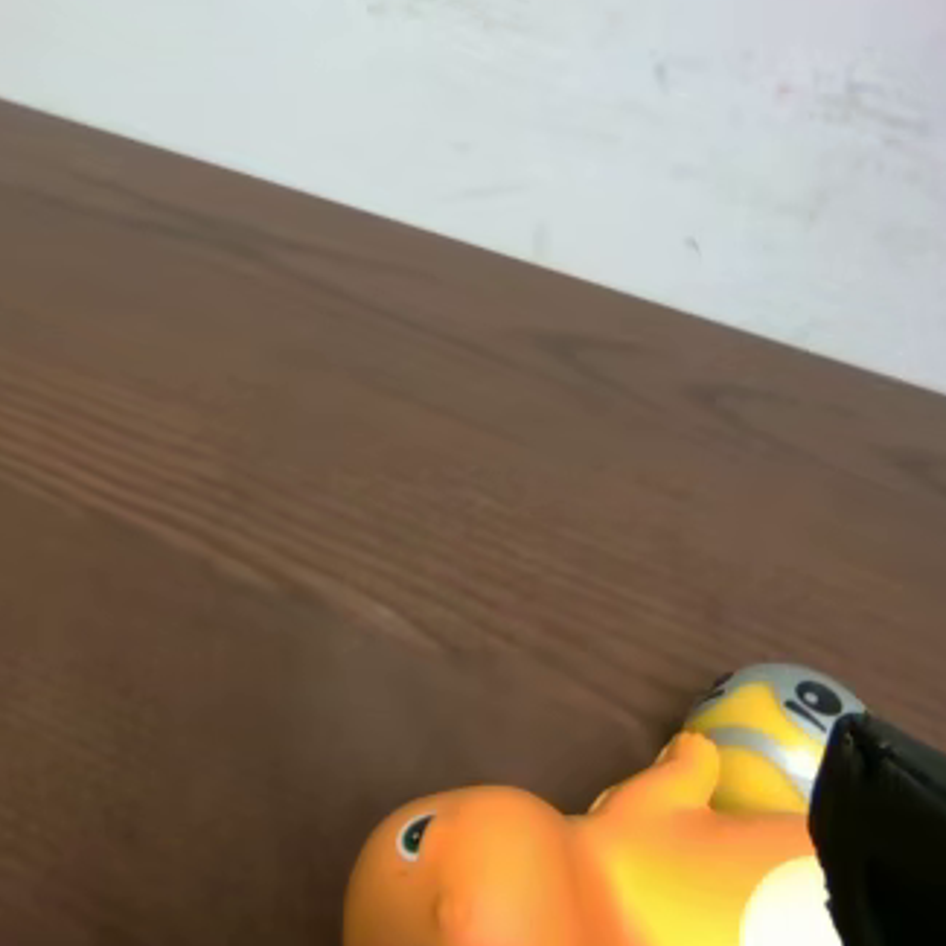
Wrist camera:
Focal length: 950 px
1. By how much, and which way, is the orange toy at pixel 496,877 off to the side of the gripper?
31 mm to the right
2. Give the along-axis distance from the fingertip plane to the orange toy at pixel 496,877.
65 mm
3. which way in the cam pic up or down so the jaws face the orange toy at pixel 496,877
down
